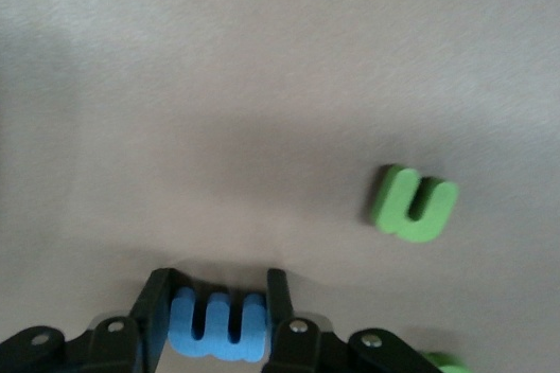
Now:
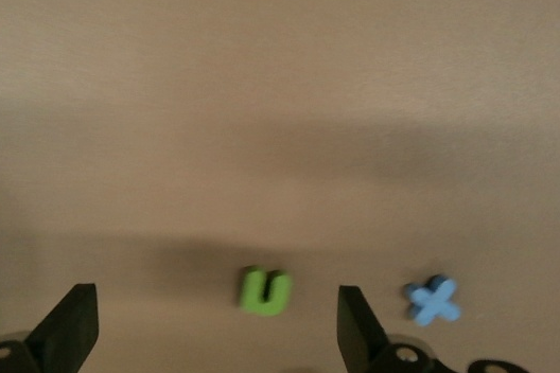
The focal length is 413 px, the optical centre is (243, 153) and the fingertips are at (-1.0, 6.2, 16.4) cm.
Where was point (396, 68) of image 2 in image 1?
out of view
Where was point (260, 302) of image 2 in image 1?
[406, 219]
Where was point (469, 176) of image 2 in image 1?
out of view
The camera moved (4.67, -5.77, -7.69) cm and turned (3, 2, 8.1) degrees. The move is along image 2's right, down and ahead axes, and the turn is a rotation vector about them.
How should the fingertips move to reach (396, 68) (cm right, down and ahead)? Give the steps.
Same point in image 1: out of view, so can't triangulate
Estimated depth ≈ 21.8 cm
Right of the camera = (x - centre x) * depth / focal length = (396 - 243) * 21.8 / 413 = 8.1 cm
Down from the camera = (y - centre y) * depth / focal length = (68 - 153) * 21.8 / 413 = -4.5 cm
Offset = (right, down, depth) - fingertips = (8.1, -4.5, 21.8) - (-1.0, 6.2, 16.4) = (9.1, -10.7, 5.4) cm
Between the fingers? no
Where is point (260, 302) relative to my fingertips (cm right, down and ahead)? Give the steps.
Same point in image 1: (406, 219)
Lens distortion: small
Without the rotation = (406, 219) rotated by (-3, -2, -8.1) degrees = (400, 218)
Parallax in x = 400 - 260 = 140 px
Pixels from centre = 400 - 243 = 157 px
Depth = (focal length * move right - pixels from centre * move ahead) / parallax = (413 * 4.67 - 157 * (-7.69)) / 140 = (1928.71 - (-1207.33)) / 140 = 3136.04 / 140 = 22.4 cm
Right of the camera = (x - centre x) * depth / focal length = (260 - 243) * 22.4 / 413 = 0.9 cm
Down from the camera = (y - centre y) * depth / focal length = (302 - 153) * 22.4 / 413 = 8.1 cm
Offset = (right, down, depth) - fingertips = (0.9, 8.1, 22.4) - (-1.0, 6.2, 16.4) = (1.9, 1.9, 6.0) cm
Between the fingers? no
